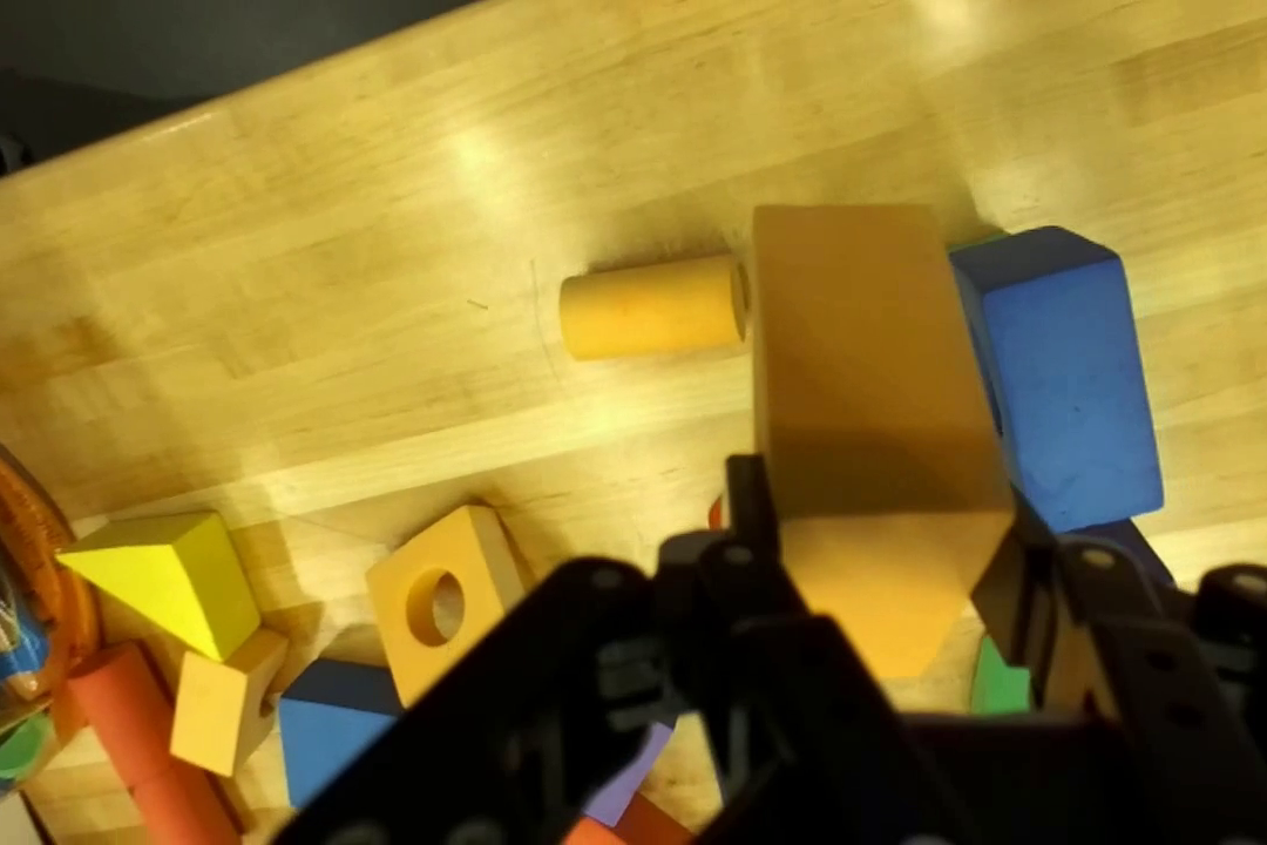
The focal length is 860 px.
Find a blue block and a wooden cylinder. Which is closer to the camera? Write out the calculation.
Blue block: at (1075, 387), depth ~ 23.2 cm
Wooden cylinder: at (652, 308), depth ~ 35.8 cm
Comparison: 23.2 < 35.8
Answer: blue block
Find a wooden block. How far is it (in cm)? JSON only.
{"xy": [869, 353], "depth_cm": 14.6}
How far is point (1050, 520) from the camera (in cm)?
24.6
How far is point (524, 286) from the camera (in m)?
0.402
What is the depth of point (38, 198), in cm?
42.3
